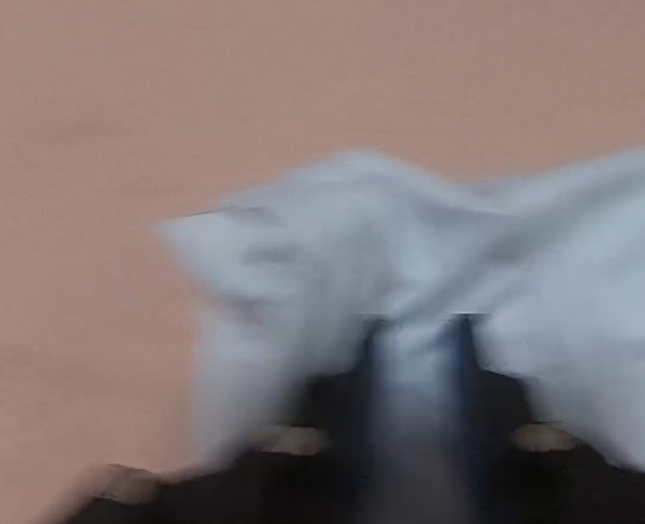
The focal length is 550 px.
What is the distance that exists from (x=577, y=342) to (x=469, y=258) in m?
0.039

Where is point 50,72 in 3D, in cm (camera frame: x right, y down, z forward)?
(-9.9, -6.3, 17.2)

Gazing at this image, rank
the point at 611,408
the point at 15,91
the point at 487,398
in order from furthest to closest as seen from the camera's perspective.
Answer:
the point at 15,91, the point at 611,408, the point at 487,398

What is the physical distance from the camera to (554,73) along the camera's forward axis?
0.187 m

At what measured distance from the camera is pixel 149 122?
0.556 ft

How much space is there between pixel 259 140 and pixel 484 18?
0.331 ft

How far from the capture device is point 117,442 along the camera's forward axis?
14.3 cm

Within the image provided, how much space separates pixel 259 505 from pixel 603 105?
7.28 inches

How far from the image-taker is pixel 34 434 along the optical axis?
141mm

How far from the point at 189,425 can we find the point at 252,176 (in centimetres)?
7.5

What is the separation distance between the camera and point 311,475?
0.087m

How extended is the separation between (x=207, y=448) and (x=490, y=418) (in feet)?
0.264

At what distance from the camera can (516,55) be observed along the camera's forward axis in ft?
0.618

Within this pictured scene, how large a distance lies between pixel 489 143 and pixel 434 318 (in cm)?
6.9

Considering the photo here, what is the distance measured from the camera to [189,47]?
17.8cm

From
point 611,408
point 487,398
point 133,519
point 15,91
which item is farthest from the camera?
point 15,91

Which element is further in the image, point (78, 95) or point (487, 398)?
point (78, 95)

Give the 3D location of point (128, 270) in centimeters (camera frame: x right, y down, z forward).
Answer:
(-5.7, 0.4, 15.6)

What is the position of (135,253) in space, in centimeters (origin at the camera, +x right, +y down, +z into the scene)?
(-5.6, -0.1, 15.8)

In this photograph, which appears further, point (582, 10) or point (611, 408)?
point (582, 10)

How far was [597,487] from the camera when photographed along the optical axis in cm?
7.4

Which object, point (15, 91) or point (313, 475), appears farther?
point (15, 91)

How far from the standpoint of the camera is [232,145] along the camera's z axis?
169 millimetres
